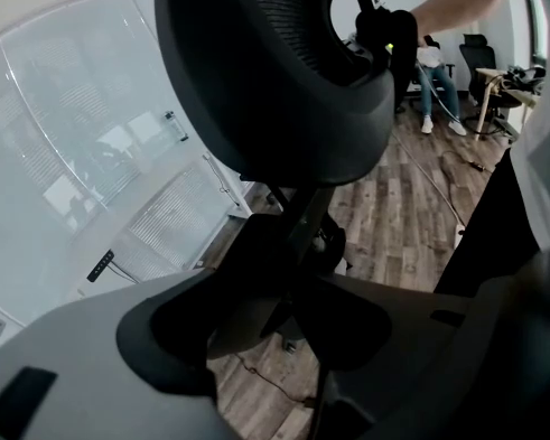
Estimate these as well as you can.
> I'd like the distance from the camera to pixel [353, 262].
111.7 centimeters
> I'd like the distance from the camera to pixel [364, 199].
136.9 centimeters
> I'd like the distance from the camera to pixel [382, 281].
97.4 centimeters
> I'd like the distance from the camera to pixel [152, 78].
80.7 centimeters
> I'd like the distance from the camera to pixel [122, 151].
81.8 centimeters
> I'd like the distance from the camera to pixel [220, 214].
172.9 centimeters
